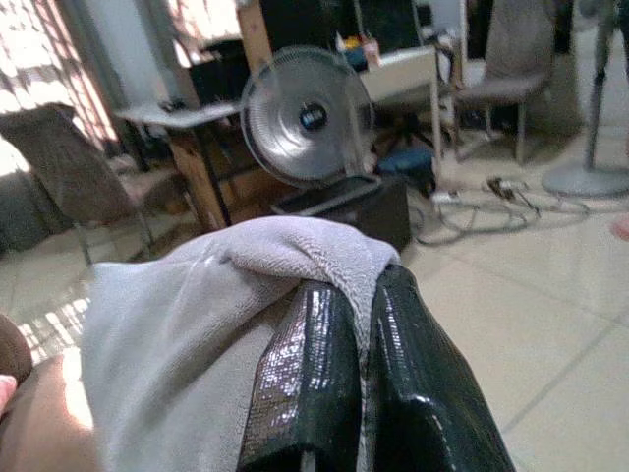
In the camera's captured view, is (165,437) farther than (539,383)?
No

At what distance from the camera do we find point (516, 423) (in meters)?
0.872

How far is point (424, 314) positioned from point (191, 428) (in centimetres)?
6.5

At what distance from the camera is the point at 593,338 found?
1.003 m

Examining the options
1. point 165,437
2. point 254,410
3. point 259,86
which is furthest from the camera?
point 259,86

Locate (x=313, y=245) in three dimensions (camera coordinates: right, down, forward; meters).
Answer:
(-0.001, 0.002, 0.089)

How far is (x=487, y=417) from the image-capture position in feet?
0.214

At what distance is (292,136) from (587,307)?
0.972m

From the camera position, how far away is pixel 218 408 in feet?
0.327

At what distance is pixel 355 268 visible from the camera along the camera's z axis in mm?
83

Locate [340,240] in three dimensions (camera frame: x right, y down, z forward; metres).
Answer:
(0.005, 0.001, 0.093)

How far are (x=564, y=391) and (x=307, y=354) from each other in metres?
1.065

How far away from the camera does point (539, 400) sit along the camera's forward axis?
902 mm

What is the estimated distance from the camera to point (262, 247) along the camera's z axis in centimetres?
9.9

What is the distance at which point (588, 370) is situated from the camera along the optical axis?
3.078 feet

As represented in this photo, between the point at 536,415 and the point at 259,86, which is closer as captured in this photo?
the point at 536,415

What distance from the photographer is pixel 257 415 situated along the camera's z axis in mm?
60

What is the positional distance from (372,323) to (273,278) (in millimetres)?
42

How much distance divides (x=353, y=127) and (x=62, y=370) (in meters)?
1.008

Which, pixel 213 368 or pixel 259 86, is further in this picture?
pixel 259 86

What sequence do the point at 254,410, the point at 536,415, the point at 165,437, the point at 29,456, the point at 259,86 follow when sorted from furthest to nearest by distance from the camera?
the point at 259,86 → the point at 536,415 → the point at 29,456 → the point at 165,437 → the point at 254,410

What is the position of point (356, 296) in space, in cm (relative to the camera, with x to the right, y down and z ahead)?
(0.7, 1.2, 7.7)

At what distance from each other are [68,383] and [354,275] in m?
0.848
